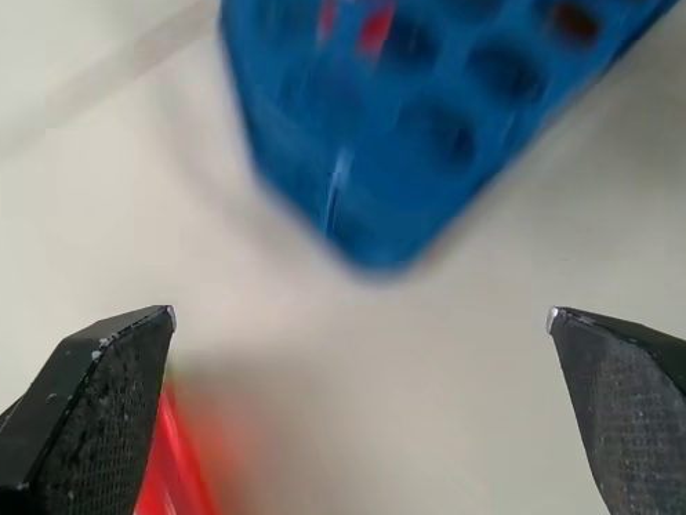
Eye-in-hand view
what depth is pixel (x=177, y=64) at
(A) 1688 mm
(B) 447 mm
(C) 869 mm
(D) 230 mm
D
Does pixel (x=0, y=431) appear deeper in the image than pixel (x=572, y=348)?
(A) Yes
(B) No
B
So how far away from us is pixel (x=65, y=430) in this picture?
(A) 102 mm
(B) 59 mm
B
Tell me the distance from the viewpoint to pixel (x=82, y=510).
(A) 134 mm
(B) 62 mm
B
